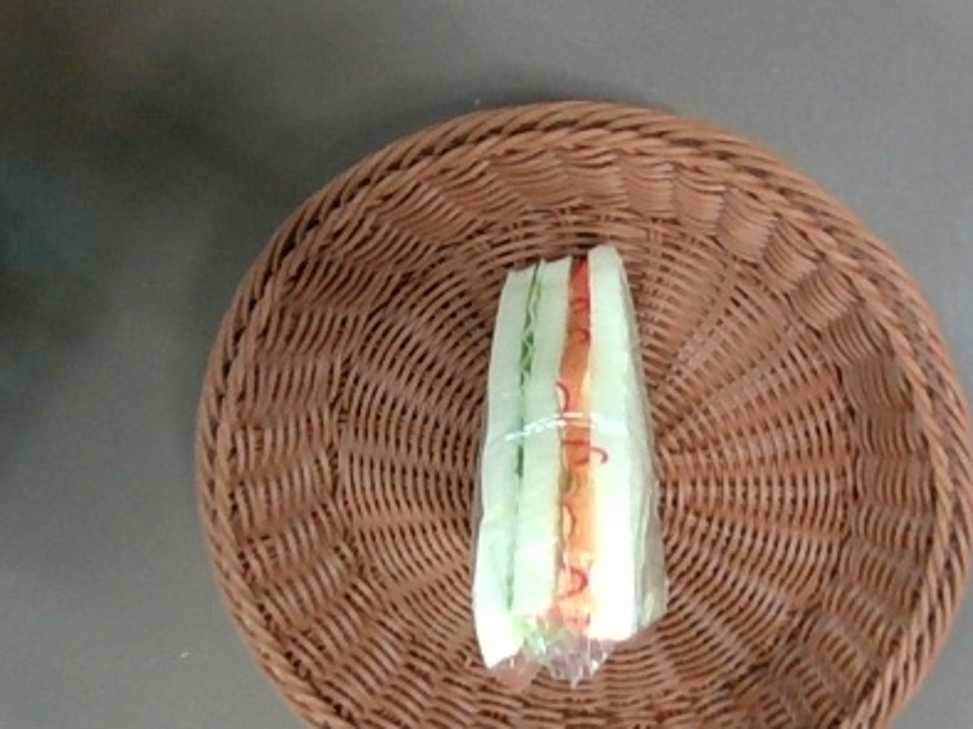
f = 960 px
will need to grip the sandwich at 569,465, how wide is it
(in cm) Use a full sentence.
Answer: The estimated width of the sandwich at 569,465 is 5.7cm.
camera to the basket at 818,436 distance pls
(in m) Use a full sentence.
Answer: The basket at 818,436 sits 0.384m from the camera.
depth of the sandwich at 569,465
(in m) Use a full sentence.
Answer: The z-distance from the camera to the sandwich at 569,465 is 0.309m.
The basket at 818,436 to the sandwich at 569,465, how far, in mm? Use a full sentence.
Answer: The estimated distance from the sandwich at 569,465 to the basket at 818,436 is 122mm.
